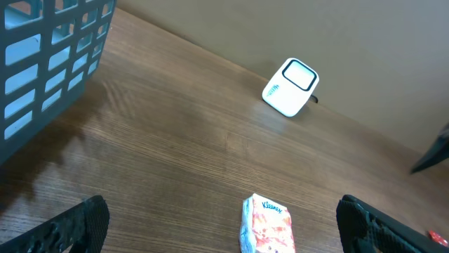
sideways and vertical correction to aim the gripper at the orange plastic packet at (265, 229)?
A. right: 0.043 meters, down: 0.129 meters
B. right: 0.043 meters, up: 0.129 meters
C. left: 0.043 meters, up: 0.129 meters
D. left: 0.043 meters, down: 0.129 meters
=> A. right: 0.043 meters, down: 0.129 meters
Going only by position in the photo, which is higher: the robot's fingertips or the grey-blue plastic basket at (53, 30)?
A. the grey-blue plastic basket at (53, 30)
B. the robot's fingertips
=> A. the grey-blue plastic basket at (53, 30)
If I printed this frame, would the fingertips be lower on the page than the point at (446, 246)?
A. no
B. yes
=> A. no
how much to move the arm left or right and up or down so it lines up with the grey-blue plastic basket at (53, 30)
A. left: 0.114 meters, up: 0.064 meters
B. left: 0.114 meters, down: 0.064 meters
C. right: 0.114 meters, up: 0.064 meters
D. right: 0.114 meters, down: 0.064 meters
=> A. left: 0.114 meters, up: 0.064 meters
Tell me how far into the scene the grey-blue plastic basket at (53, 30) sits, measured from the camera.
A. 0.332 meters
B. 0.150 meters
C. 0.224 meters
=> B. 0.150 meters
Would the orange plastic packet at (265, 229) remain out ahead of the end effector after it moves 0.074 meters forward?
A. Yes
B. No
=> A. Yes
